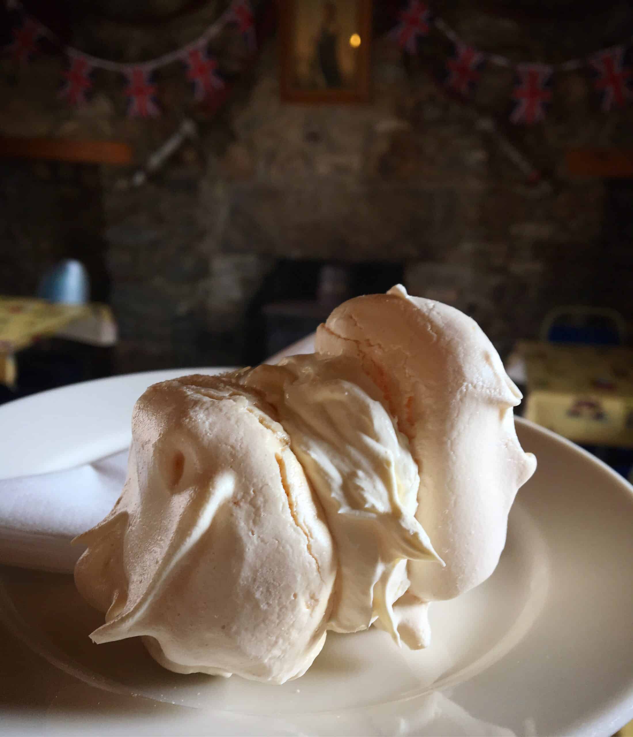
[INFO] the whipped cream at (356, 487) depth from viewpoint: 9.2 in
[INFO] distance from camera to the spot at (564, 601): 9.7 in
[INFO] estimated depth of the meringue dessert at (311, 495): 9.3 in
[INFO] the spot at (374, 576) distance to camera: 9.2 in
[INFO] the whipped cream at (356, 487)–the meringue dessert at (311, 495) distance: 0.4 in
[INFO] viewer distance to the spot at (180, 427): 9.2 in
